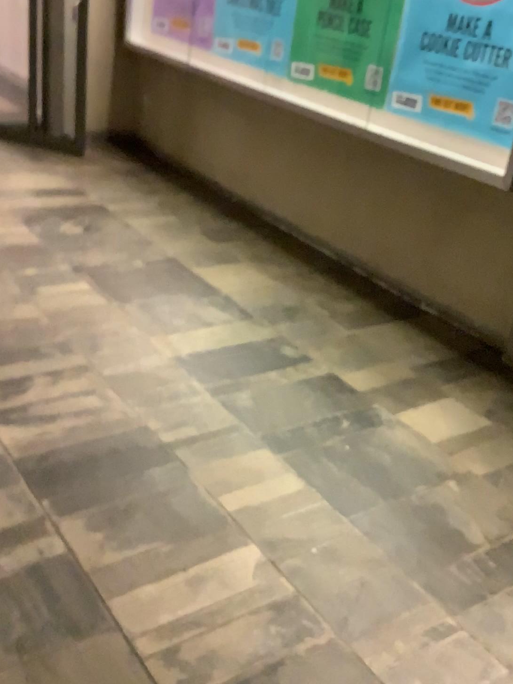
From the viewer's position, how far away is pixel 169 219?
4.27 metres

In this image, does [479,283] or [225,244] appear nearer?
[479,283]

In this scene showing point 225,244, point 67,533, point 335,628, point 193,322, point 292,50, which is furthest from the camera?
point 292,50

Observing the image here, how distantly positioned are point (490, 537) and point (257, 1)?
3.61 metres

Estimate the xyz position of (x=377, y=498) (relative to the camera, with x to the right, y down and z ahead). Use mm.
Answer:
(380, 491, 2362)

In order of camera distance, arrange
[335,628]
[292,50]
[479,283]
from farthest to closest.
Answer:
[292,50]
[479,283]
[335,628]

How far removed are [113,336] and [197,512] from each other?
108 cm

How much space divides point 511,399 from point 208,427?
4.31 ft

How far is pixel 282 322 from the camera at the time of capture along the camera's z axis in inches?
132

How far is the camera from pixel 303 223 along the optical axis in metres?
4.57

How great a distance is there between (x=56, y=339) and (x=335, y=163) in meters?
2.07

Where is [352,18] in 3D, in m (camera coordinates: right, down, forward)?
(0.50, -1.69, 3.97)

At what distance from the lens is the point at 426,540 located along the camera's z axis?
2.21m

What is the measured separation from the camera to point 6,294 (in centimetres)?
326

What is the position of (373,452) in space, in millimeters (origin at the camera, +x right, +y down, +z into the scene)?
(404, 380, 2589)

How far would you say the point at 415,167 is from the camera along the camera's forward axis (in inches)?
148

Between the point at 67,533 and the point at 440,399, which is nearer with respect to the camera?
the point at 67,533

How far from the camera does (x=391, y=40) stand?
3.71 meters

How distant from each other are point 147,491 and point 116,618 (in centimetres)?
48

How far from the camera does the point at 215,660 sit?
1.74 m

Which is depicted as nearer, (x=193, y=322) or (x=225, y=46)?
(x=193, y=322)

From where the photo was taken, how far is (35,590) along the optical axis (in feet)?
6.15

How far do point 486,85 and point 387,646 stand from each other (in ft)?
8.09
